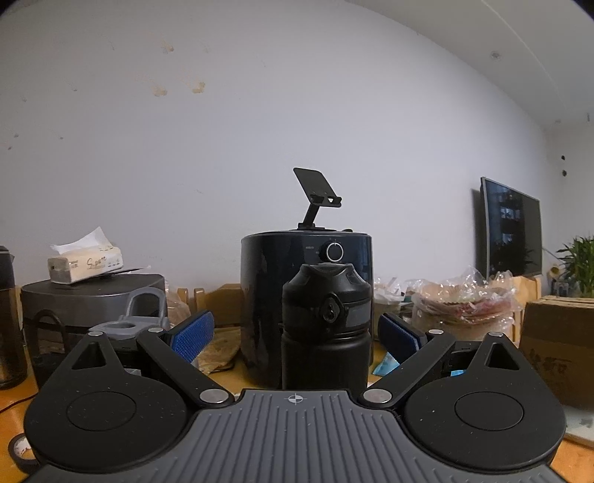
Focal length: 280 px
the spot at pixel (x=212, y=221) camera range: 0.84m
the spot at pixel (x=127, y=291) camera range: 0.32m
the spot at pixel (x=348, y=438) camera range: 0.05m
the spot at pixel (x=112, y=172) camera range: 0.72m
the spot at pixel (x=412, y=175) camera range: 1.11m
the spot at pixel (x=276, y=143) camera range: 0.91m
